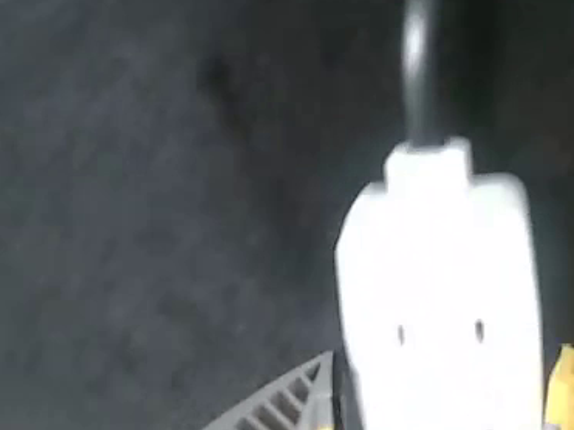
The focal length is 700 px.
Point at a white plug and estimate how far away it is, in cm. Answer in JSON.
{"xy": [433, 248], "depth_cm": 10.0}
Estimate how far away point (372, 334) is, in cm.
10.5
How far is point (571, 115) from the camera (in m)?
0.119
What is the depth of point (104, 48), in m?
0.115
